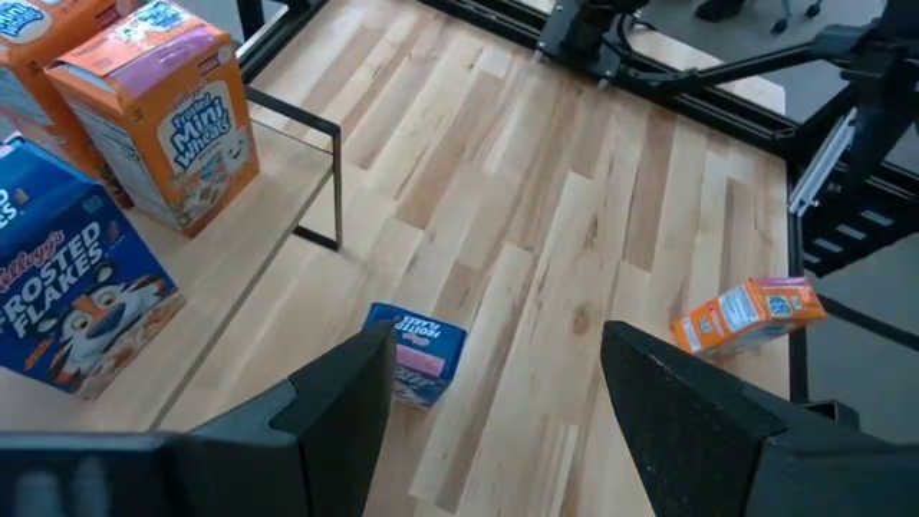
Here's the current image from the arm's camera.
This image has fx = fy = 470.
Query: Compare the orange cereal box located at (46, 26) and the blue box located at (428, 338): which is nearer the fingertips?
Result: The blue box
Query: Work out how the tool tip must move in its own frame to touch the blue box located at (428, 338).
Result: 3.5 cm to the left / 10.8 cm down / 19.6 cm forward
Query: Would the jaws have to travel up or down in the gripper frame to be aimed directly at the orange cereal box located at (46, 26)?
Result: Up
